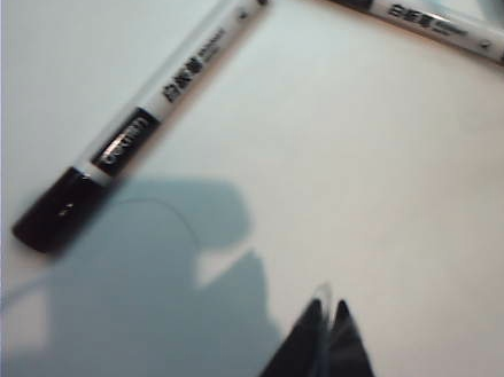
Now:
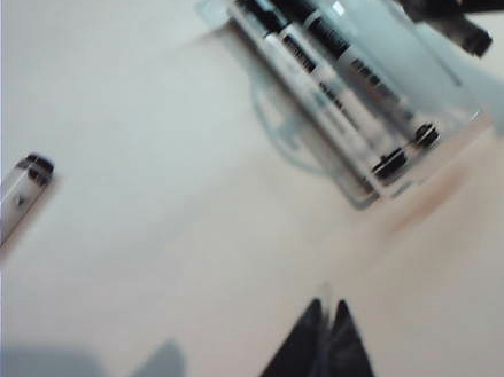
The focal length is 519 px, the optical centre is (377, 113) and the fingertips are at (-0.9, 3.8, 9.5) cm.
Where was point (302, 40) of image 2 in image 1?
out of view
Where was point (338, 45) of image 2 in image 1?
out of view
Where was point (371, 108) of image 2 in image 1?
out of view
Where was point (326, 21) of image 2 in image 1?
out of view
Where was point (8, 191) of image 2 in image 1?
[232, 3]
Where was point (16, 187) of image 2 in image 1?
[240, 0]
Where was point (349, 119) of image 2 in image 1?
out of view
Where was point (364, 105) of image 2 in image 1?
out of view
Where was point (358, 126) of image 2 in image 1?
out of view
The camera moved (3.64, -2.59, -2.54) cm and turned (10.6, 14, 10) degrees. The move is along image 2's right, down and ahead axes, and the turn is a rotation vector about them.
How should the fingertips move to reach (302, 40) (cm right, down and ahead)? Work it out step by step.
Match in image 1: out of view, so can't triangulate
Estimated depth ≈ 32.7 cm
Right of the camera = (x - centre x) * depth / focal length = (302 - 377) * 32.7 / 519 = -4.7 cm
Down from the camera = (y - centre y) * depth / focal length = (40 - 113) * 32.7 / 519 = -4.6 cm
From the fingertips = (right, down, depth) - fingertips = (-4.7, -4.6, 32.7) - (-0.9, 3.8, 9.5) = (-3.8, -8.4, 23.2) cm
Is that point where the fingertips would close? no
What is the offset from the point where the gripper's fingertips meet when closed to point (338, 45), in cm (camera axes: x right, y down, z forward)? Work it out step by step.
Match in image 1: out of view, so can't triangulate
Estimated depth ≈ 33.3 cm
Right of the camera = (x - centre x) * depth / focal length = (338 - 377) * 33.3 / 519 = -2.5 cm
Down from the camera = (y - centre y) * depth / focal length = (45 - 113) * 33.3 / 519 = -4.4 cm
From the fingertips = (right, down, depth) - fingertips = (-2.5, -4.4, 33.3) - (-0.9, 3.8, 9.5) = (-1.6, -8.2, 23.8) cm
Is that point where the fingertips would close? no
